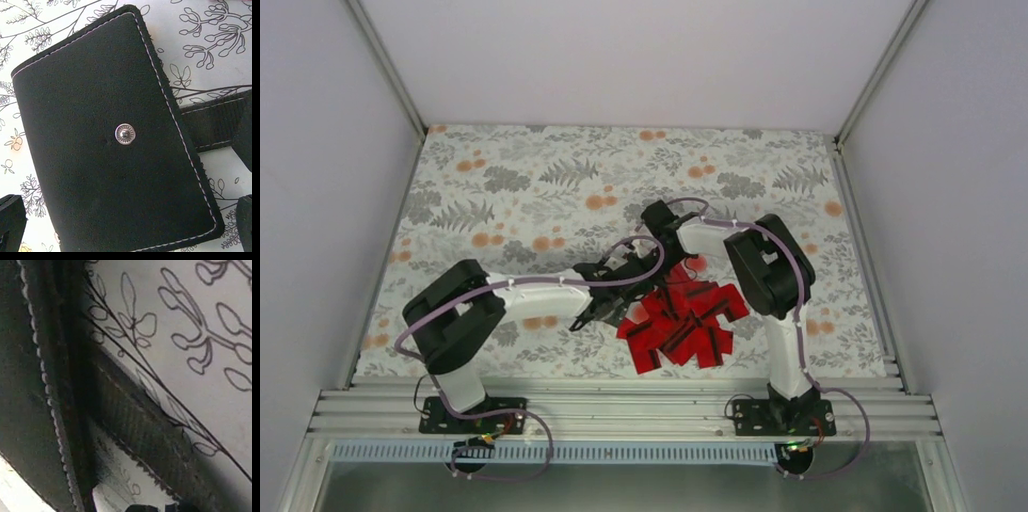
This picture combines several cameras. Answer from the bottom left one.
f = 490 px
How far is the point at (43, 263) from where the picture was taken? 0.070 m
Estimate the distance between the camera and the point at (172, 323). 0.069 m
Distance of the strap near (151, 429) from the lens? 0.088 m
